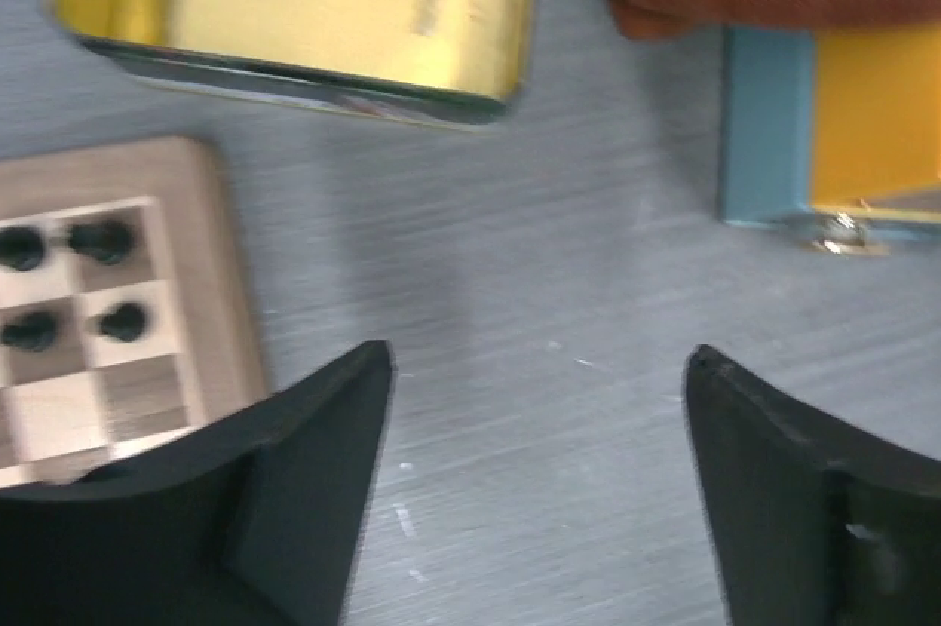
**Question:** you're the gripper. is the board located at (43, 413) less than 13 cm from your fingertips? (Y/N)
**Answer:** N

